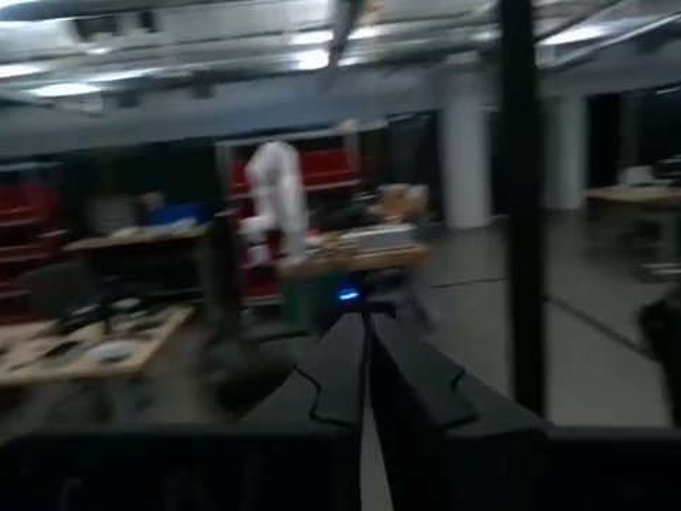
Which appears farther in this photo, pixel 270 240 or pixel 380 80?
pixel 380 80

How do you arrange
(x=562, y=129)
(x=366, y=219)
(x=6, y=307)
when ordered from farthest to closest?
(x=562, y=129)
(x=6, y=307)
(x=366, y=219)

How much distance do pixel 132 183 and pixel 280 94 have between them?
1899 mm

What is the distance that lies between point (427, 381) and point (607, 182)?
21.441ft

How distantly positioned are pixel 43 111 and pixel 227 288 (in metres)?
2.730

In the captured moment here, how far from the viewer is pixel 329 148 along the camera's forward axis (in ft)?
14.094

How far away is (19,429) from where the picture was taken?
2755 mm

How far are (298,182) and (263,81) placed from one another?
319.4 centimetres

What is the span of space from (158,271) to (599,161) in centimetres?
520.0

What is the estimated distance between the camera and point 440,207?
18.923 ft

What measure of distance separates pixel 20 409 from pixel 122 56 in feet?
10.688

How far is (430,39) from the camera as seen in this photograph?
4855mm

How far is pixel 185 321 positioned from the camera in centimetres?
236.0

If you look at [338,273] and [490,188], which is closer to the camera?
[338,273]

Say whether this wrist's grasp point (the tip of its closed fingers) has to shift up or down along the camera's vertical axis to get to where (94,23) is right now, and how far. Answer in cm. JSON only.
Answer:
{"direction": "up", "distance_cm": 200.0}

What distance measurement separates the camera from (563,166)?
5732 mm

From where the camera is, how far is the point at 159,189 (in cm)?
433.8

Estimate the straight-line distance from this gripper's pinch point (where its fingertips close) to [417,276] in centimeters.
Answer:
243.4

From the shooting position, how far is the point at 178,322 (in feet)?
7.454

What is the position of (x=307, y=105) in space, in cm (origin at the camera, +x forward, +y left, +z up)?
(519.3, 38.1, 168.9)

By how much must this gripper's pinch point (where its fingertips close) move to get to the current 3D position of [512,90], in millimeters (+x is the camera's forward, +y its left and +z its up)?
(385, -176, 197)

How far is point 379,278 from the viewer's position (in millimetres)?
2823

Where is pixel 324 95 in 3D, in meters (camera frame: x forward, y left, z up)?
(5.219, 0.189, 1.809)

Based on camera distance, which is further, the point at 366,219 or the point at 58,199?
the point at 58,199

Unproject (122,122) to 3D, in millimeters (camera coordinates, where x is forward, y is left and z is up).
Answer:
(4788, 2303, 1400)

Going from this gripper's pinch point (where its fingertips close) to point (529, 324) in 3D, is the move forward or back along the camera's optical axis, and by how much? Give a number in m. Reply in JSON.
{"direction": "forward", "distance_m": 0.422}

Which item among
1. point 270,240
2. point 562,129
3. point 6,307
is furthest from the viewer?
point 562,129
